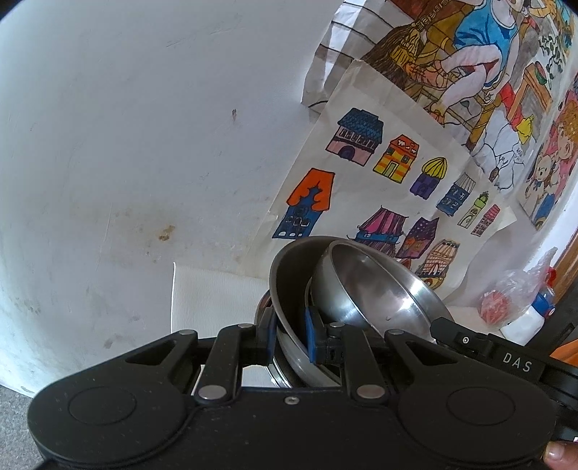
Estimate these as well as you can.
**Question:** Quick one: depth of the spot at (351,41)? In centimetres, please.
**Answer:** I'd say 16.1 centimetres.

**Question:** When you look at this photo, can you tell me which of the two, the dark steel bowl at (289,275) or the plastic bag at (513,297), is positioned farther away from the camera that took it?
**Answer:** That's the plastic bag.

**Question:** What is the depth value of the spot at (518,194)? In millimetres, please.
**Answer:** Depth: 332 millimetres.

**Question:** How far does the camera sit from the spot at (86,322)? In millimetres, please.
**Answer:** 269 millimetres from the camera.

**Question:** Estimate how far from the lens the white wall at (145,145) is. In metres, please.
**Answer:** Looks like 0.179 metres.

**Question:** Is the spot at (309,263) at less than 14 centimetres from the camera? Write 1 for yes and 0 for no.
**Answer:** 0

